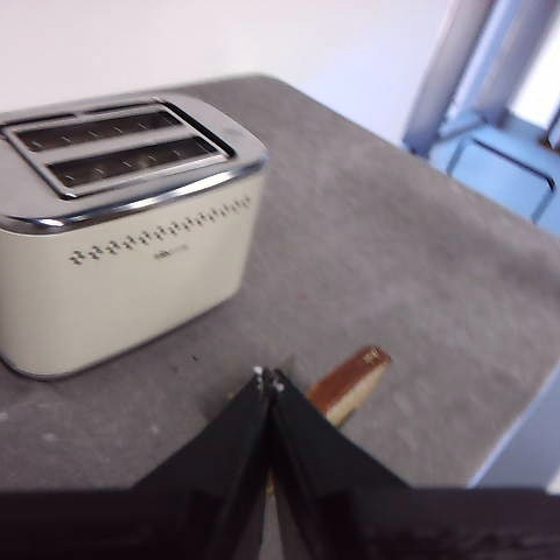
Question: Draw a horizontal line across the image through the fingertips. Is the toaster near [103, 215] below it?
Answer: No.

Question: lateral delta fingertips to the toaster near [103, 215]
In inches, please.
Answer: Just about 4.5 in to the left.

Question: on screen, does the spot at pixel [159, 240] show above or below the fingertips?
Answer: In the photo, the spot at pixel [159, 240] is above the fingertips.

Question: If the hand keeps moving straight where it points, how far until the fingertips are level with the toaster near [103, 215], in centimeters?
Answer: Still 24.5 cm.

